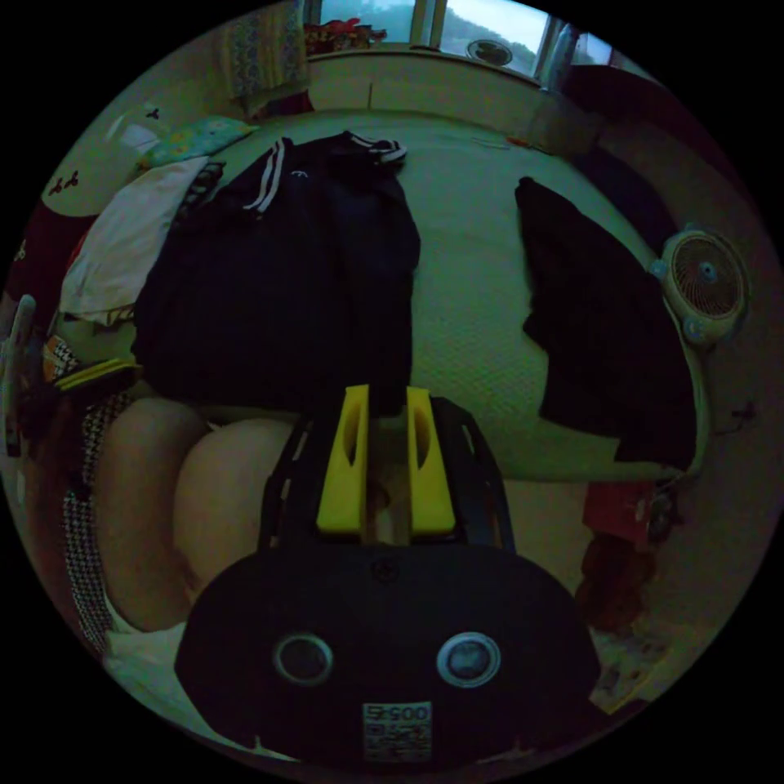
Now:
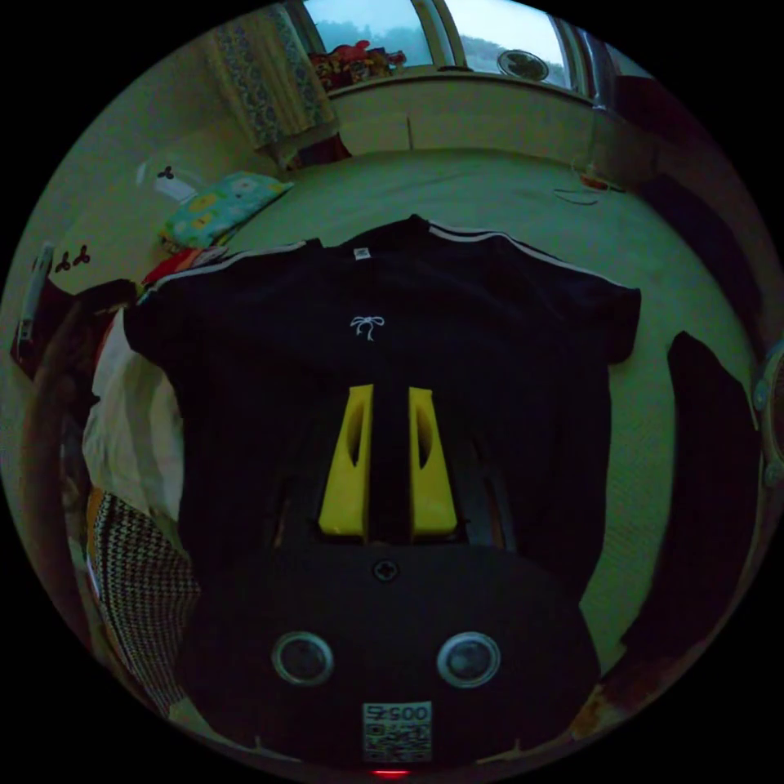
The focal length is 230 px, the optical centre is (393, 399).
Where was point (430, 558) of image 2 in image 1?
on the gripper
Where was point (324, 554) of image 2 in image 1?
on the gripper
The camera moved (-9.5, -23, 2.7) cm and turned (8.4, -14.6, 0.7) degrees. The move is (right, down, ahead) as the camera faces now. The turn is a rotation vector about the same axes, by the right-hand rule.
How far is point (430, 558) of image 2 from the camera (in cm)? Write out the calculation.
In image 1: it moves with the camera, so can't triangulate
Depth by eye ≈ 4.8 cm
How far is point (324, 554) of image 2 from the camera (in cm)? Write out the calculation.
In image 1: it moves with the camera, so can't triangulate
Depth by eye ≈ 4.8 cm
